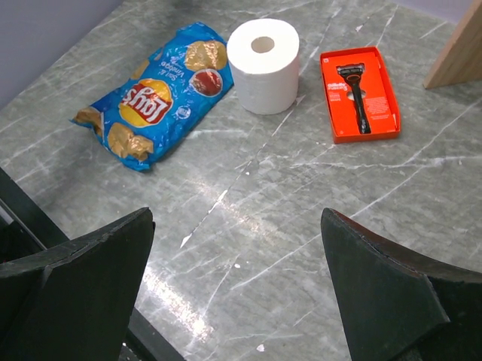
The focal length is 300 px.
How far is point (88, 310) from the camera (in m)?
0.089
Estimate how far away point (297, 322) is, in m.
0.379
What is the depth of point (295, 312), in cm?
38.3
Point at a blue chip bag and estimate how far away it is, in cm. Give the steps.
Position in the image: (143, 118)
Edge pixels: (106, 147), (224, 41)
Size in the image = sqrt((224 - 106)^2 + (147 - 41)^2) = 159 px
Physical size ≈ 27.3 cm
Distance = focal length * physical size / size in the image = 300 * 27.3 / 159 = 51.5 cm
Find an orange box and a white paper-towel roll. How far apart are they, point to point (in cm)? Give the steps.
Orange box: pixel (380, 105), depth ≈ 46.8 cm
White paper-towel roll: pixel (263, 47), depth ≈ 44.8 cm
Difference in the image plane ≈ 20.5 cm
Depth difference = 46.8 - 44.8 = 2.0 cm
Straight-line distance = sqrt(difference in the image plane^2 + depth difference^2) = sqrt(20.5^2 + 2.0^2) = 20.6 cm
